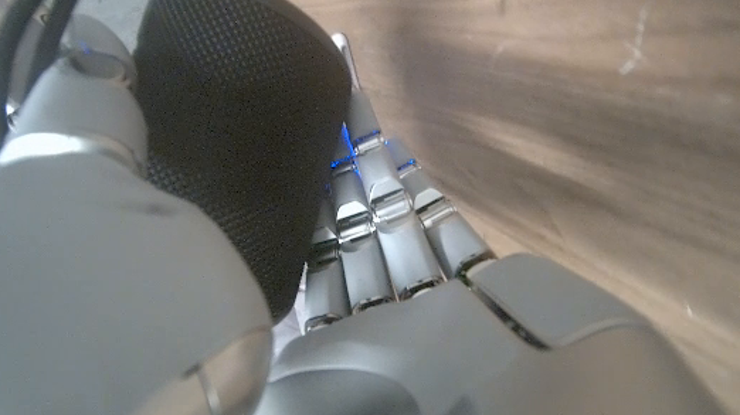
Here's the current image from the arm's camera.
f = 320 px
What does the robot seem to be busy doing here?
Gripping a dark textured object
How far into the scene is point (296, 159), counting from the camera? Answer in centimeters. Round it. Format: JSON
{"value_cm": 10}
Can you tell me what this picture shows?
A silvery robotic hand with jointed fingers is at a dark, rounded object with a textured surface, beside a brown wood-grain surface.
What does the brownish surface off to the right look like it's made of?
Wood, judging by the grain
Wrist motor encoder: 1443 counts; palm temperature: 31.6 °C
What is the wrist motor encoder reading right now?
The wrist motor encoder reads 1443 counts.
